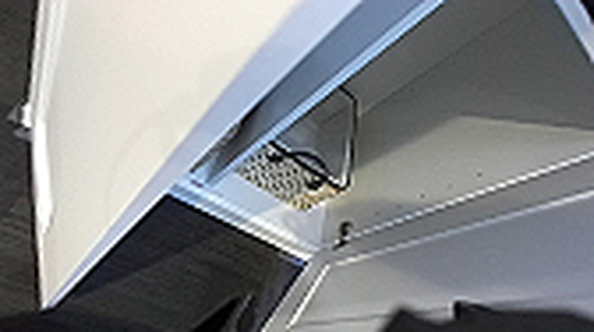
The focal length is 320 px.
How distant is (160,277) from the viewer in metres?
0.73

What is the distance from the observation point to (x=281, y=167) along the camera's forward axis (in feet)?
2.74

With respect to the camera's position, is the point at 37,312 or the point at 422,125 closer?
the point at 37,312

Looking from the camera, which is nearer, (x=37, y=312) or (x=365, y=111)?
(x=37, y=312)

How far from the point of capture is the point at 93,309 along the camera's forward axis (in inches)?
24.89

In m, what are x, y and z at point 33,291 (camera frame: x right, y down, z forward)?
(-0.480, 0.216, 0.586)

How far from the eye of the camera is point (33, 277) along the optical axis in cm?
59.3

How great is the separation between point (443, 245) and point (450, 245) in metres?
0.01

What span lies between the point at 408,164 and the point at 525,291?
474 mm

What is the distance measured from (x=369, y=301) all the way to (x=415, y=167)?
15.48 inches

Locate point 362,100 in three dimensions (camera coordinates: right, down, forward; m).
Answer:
(0.255, -0.273, 1.163)

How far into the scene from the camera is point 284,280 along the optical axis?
3.093 ft

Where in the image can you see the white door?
(150, 114)

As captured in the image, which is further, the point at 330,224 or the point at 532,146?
the point at 330,224

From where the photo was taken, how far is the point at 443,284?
0.55 meters

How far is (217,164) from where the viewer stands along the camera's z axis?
790 mm

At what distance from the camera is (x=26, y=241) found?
0.60m

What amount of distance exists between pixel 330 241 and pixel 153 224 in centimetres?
49.1
